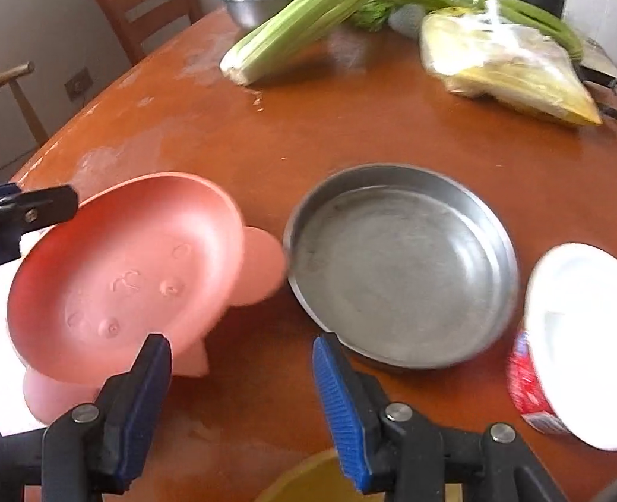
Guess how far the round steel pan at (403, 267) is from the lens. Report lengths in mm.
217 mm or so.
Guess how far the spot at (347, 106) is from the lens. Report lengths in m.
I'd estimate 0.320 m.
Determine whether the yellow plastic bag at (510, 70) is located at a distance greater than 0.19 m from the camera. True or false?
true
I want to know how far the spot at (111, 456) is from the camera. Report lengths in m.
I'd estimate 0.059 m.
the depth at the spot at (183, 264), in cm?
Looks like 21.1 cm.
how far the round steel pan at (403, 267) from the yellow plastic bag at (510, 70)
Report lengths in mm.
Close to 257 mm.
